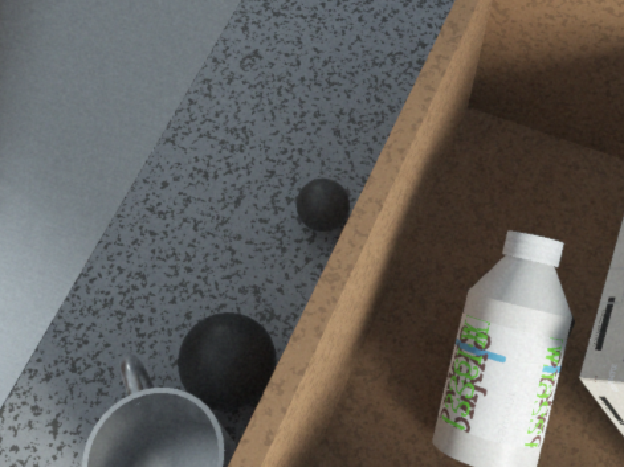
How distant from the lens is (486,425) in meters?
0.360

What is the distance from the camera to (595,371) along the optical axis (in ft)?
1.098

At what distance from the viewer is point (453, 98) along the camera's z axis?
1.571 feet

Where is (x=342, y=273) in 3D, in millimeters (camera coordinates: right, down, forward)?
(15, 19, 347)

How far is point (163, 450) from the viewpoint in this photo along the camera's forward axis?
0.478m

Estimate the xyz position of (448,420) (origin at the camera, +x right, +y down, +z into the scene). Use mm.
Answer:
(71, 97, 375)

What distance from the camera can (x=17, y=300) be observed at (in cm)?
136.1

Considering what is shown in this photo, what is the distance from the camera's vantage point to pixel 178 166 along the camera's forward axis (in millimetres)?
581

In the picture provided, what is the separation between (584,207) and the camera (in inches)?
21.37

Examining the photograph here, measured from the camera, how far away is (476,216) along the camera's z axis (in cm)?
54.4

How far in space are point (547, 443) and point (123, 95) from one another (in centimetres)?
130.1

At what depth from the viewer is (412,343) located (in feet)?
1.647

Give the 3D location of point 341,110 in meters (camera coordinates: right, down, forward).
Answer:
(0.024, -0.102, 0.598)

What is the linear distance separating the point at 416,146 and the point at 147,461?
266 mm
